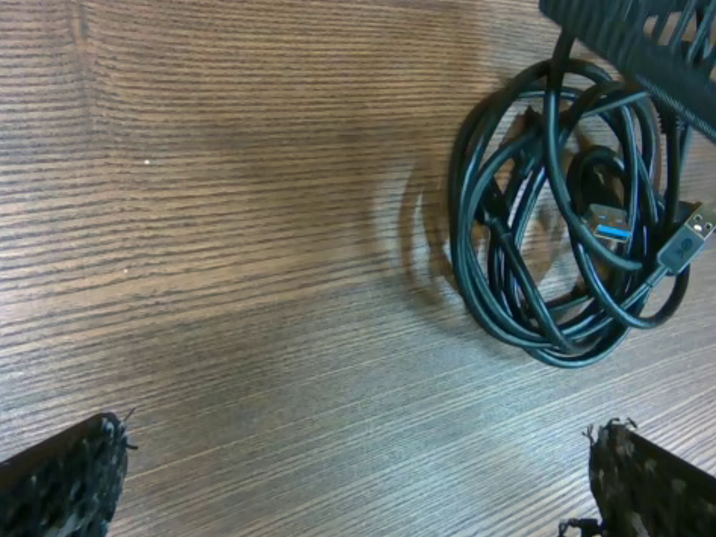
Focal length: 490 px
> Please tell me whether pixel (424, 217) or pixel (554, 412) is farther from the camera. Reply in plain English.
Pixel (554, 412), by depth.
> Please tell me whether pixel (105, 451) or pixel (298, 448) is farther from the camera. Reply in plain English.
Pixel (298, 448), by depth.
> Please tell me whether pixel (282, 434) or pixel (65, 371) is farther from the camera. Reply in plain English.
Pixel (282, 434), by depth.
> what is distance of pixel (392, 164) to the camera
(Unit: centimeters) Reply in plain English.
I'd say 18.7 cm.
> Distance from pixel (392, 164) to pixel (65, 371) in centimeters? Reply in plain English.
My estimate is 12.8 cm.
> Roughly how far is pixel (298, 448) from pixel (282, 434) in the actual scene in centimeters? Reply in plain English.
About 0.9 cm, straight-line.
